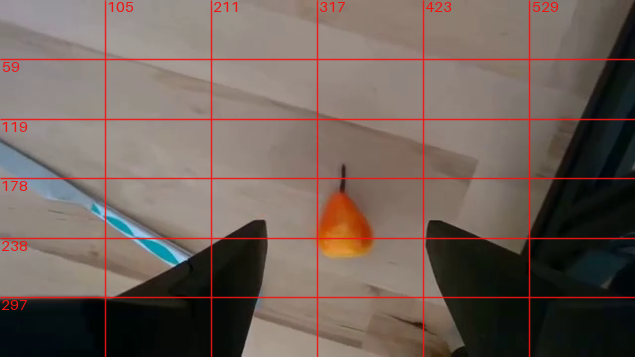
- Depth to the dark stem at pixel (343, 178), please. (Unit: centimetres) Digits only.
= 18.7
